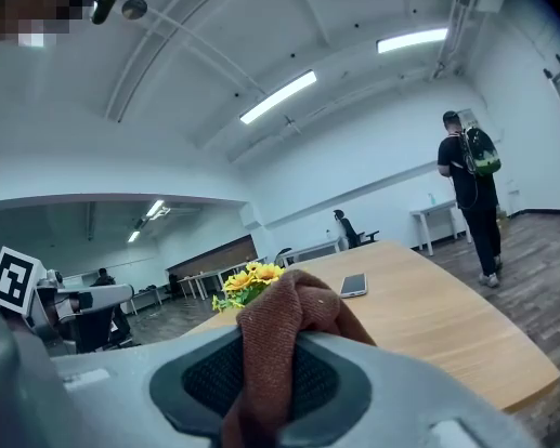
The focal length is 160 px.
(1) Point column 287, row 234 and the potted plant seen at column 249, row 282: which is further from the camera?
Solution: point column 287, row 234
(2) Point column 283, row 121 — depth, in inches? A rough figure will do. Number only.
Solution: 122
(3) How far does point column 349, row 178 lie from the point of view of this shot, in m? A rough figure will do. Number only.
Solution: 3.10
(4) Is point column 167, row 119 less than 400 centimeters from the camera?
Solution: Yes
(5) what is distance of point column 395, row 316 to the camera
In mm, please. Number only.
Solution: 269
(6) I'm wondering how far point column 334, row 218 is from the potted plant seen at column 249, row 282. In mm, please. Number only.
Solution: 3237
